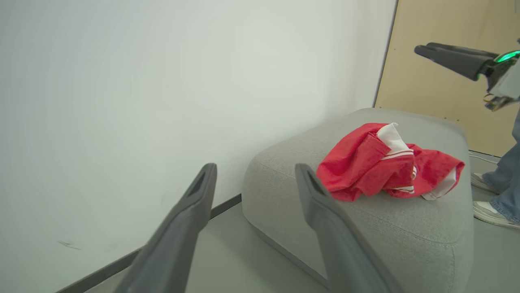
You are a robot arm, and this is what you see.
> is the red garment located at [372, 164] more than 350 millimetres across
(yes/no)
No.
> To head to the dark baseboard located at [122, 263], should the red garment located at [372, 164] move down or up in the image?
Down.
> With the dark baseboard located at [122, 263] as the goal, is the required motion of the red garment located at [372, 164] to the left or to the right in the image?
Left.
